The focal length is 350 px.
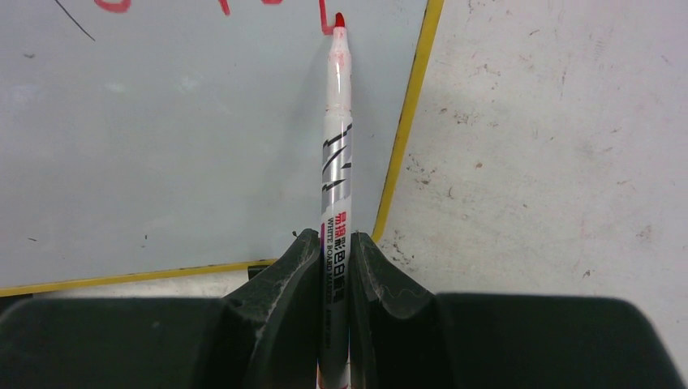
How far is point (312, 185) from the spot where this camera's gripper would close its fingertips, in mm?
25

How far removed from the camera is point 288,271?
0.094m

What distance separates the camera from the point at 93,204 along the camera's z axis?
16.0 centimetres

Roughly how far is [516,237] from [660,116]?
152 mm

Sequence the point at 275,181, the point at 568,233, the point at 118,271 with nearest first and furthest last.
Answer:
1. the point at 275,181
2. the point at 118,271
3. the point at 568,233

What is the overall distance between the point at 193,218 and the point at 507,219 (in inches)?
7.83

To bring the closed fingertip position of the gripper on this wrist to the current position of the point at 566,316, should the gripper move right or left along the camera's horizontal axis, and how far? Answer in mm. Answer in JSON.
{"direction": "right", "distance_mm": 23}

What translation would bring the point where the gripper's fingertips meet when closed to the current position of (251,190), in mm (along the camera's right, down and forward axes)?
(-37, -20, 6)

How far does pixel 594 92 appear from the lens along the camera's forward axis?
0.260 metres

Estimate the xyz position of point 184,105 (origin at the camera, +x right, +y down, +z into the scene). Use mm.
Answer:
(-56, -31, 125)

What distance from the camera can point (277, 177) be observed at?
0.150m

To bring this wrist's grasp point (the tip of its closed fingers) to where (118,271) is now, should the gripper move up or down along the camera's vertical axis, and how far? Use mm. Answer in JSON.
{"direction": "down", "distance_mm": 26}

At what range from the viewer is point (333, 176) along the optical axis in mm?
113

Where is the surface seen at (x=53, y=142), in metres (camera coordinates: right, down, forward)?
(-0.111, -0.020, 0.135)

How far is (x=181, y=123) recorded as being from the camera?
0.130 metres

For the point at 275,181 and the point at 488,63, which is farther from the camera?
the point at 488,63

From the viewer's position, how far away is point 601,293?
0.241 m

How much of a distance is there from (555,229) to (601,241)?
0.116 feet

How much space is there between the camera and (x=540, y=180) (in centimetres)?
24.7

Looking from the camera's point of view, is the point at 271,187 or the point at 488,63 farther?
the point at 488,63

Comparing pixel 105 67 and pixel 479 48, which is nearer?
pixel 105 67

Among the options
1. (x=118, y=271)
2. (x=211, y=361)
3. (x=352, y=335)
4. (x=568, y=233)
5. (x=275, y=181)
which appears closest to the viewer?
(x=211, y=361)

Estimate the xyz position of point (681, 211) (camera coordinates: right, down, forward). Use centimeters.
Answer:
(24.9, 1.3, 25.4)

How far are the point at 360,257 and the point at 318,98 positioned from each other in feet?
0.189

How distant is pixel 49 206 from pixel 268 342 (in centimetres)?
17.0

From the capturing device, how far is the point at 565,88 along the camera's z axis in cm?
25.8

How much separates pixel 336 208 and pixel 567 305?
3.32 inches
